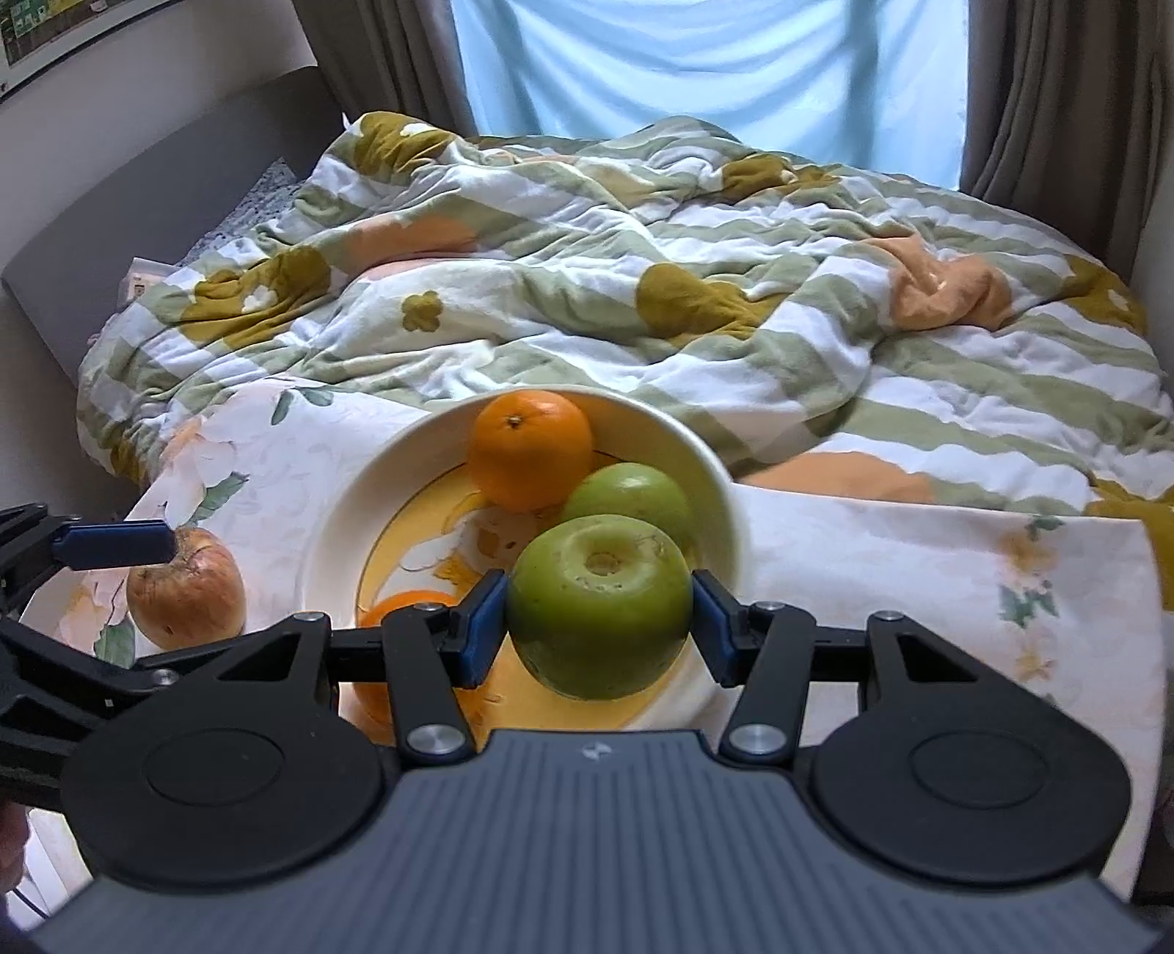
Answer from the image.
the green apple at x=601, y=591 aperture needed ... 4.2 centimeters.
